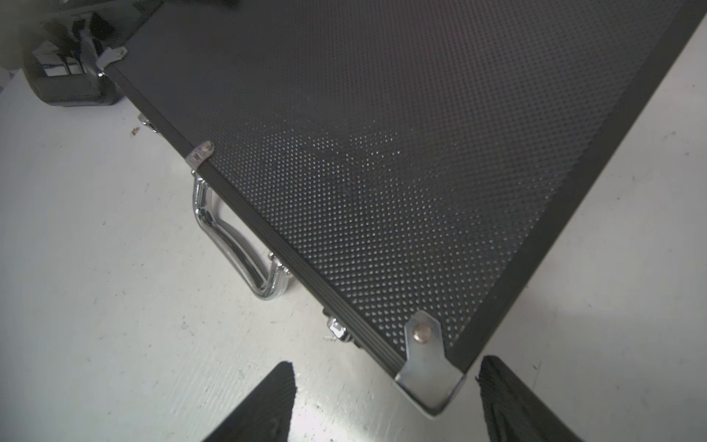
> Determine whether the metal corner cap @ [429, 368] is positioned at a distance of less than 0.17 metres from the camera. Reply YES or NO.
YES
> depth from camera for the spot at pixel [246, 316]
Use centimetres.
16.1
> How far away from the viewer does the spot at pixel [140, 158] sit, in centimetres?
23.4
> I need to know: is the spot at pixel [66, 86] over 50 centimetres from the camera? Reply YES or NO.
NO
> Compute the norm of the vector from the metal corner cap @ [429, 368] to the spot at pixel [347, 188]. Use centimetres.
7.3
